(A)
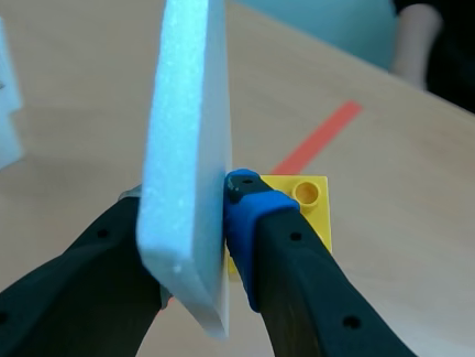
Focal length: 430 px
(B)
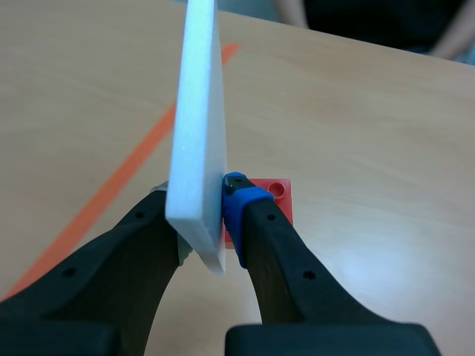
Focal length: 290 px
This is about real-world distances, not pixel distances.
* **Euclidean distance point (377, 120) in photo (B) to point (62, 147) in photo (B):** 37.6 centimeters
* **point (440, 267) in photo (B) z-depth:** 25.2 centimeters
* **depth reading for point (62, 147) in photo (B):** 32.0 centimeters
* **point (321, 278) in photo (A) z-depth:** 7.4 centimeters
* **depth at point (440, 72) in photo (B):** 43.1 centimeters
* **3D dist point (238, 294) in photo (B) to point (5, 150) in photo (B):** 29.7 centimeters
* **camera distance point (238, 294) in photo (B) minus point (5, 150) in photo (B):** -8.2 centimeters
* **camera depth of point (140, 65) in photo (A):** 51.1 centimeters
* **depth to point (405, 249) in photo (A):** 37.3 centimeters
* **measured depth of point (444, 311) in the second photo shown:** 23.0 centimeters
